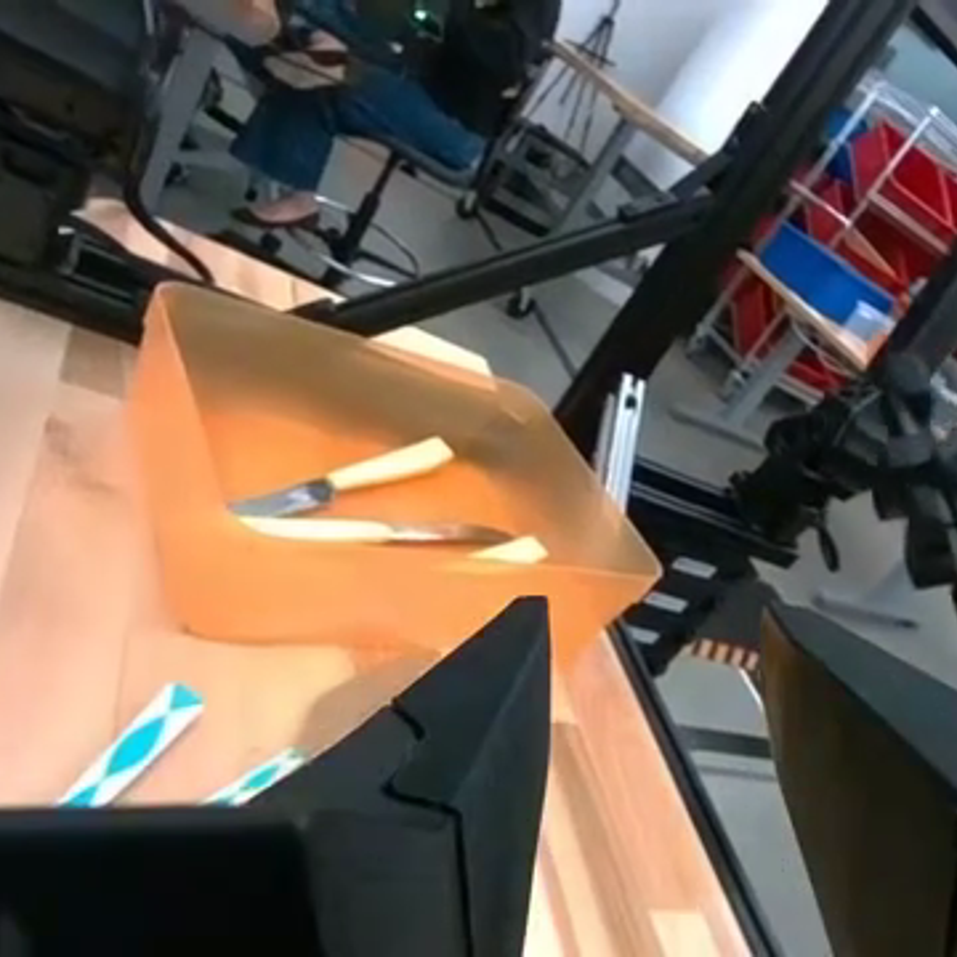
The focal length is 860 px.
**Question:** Pushed sideways the short way to the frame's border, which border does the blade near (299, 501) hit, left or right?
**Answer:** Left.

**Question:** If the yellow handle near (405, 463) were moved to the opposite side of the gripper, would it then be to the left of the gripper from the camera's view?
**Answer:** No.

**Question:** Where should a robot be, left or right of the blade, to pull it away from the side edge of the picture it's nearest?
**Answer:** Right.

**Question:** Seen from the wrist camera, should the robot steer its gripper left or right to approach the yellow handle?
**Answer:** Left.

